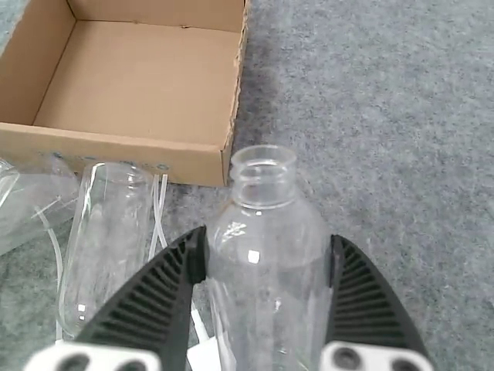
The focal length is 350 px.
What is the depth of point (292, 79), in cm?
29.1
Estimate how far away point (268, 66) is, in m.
0.297
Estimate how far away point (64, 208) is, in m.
0.242
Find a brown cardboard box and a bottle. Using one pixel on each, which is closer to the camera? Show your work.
Brown cardboard box: pixel (109, 80), depth ~ 28.6 cm
Bottle: pixel (268, 262), depth ~ 12.2 cm
Compare the depths: 12.2 < 28.6
Closer: bottle
